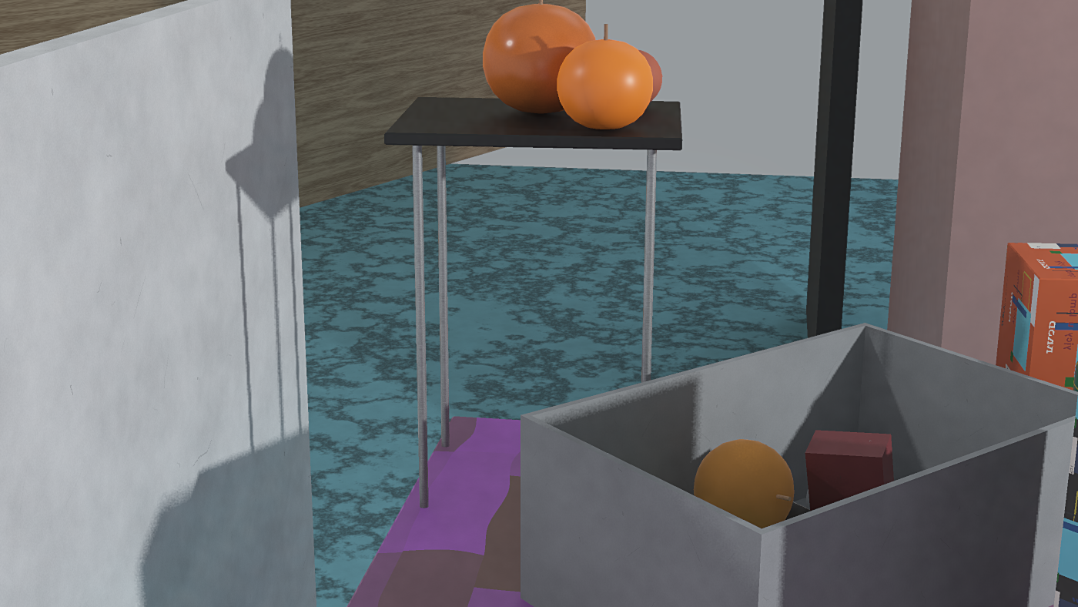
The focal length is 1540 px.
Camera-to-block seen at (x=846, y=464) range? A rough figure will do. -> Depth: 37 inches.
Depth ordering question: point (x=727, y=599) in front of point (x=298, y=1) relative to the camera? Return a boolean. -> true
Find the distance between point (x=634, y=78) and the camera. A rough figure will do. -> Maybe 38 inches.
